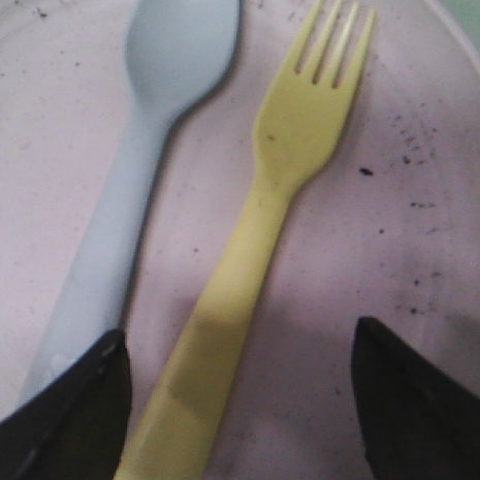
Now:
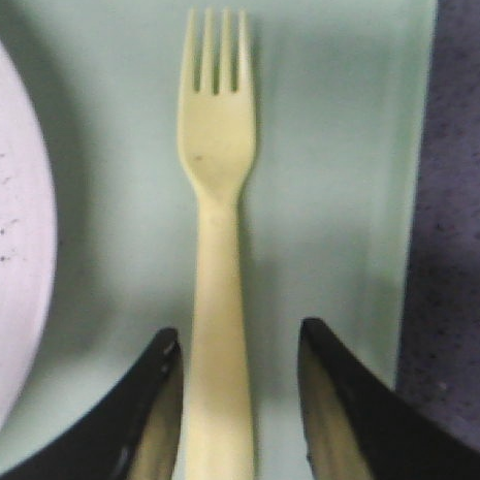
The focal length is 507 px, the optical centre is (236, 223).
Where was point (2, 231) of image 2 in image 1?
[417, 282]
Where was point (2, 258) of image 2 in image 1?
[413, 310]
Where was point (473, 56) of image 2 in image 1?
out of view
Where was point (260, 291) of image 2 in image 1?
out of view
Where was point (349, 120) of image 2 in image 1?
out of view
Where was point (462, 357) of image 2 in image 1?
out of view
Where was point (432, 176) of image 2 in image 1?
out of view
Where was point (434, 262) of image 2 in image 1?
out of view
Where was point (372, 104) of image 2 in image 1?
out of view
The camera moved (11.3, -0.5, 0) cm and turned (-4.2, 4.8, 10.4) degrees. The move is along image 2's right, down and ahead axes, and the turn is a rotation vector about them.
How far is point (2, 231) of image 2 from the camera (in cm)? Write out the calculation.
Same point in image 1: (417, 282)
Lens distortion: small
With the camera's turn undone = (417, 282) rotated by (4.2, -4.8, -10.4) degrees = (374, 215)
Shift in x = 374 − 2 = 372 px
Pixels from centre = 374 − 236 = 138 px
Depth = (focal length × move right − pixels from centre × move ahead) ÷ shift = (507 × 11.3 − 138 × 0) ÷ 372 = (5729.1 − 0) ÷ 372 = 5729.1 ÷ 372 = 15.4 cm
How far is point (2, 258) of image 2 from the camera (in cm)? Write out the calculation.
Same point in image 1: (413, 310)
Lens distortion: small
With the camera's turn undone = (413, 310) rotated by (4.2, -4.8, -10.4) degrees = (375, 242)
Shift in x = 375 − 2 = 373 px
Pixels from centre = 375 − 236 = 139 px
Depth = (focal length × move right − pixels from centre × move ahead) ÷ shift = (507 × 11.3 − 139 × 0) ÷ 373 = (5729.1 − 0) ÷ 373 = 5729.1 ÷ 373 = 15.4 cm
